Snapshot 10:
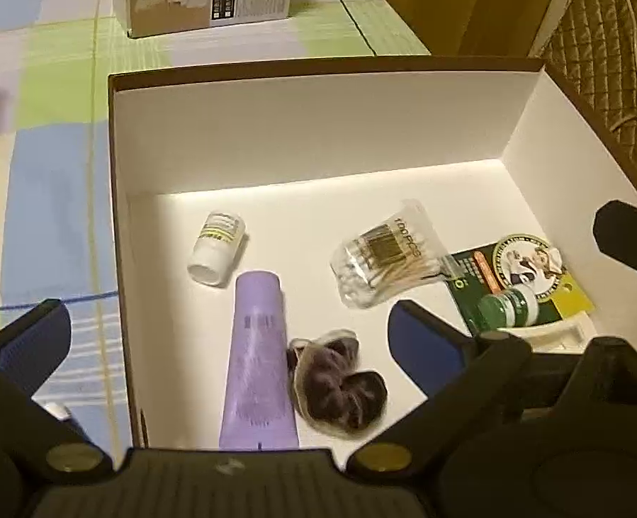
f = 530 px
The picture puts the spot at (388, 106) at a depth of 377 millimeters.
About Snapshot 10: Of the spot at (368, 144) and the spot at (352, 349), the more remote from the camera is the spot at (368, 144).
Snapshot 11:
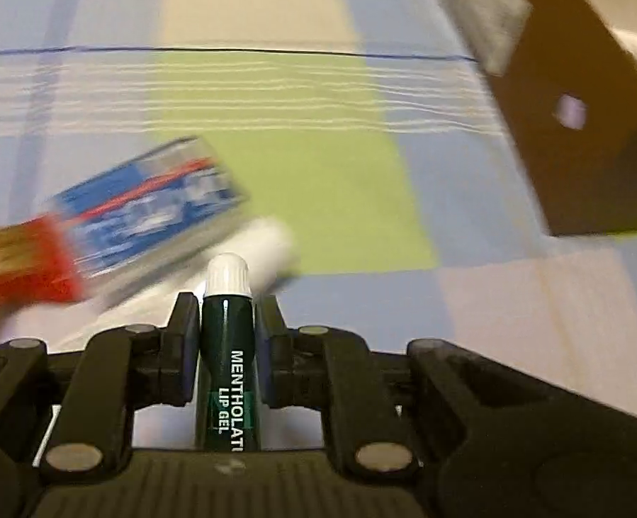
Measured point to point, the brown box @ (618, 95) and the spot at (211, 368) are 242 millimeters apart.
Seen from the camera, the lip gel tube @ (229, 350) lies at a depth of 130 millimeters.
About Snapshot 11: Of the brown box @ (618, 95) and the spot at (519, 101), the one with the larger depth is the spot at (519, 101).
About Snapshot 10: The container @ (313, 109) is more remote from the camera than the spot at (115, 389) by 55 millimeters.
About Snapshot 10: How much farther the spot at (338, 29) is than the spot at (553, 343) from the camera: 213 millimeters.
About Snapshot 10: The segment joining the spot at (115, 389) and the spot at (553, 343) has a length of 292 millimeters.
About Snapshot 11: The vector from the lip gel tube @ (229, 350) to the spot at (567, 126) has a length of 250 millimeters.
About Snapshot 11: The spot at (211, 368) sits 127 millimeters from the camera.
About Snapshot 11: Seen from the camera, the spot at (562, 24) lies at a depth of 272 millimeters.
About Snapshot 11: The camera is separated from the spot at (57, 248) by 229 millimeters.
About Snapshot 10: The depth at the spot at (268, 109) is 345 millimeters.
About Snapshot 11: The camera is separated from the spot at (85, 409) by 72 millimeters.
